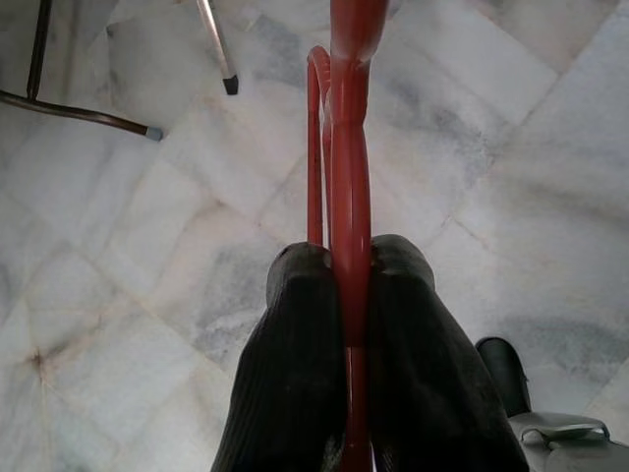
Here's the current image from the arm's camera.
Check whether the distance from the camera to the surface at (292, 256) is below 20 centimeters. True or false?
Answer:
true
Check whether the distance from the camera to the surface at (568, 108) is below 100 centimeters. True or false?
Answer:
true
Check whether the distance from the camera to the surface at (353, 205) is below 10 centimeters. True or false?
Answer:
true
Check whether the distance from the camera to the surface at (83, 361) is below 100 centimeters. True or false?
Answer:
true
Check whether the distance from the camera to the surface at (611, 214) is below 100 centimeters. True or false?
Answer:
true
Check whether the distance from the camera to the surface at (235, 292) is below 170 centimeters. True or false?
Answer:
true
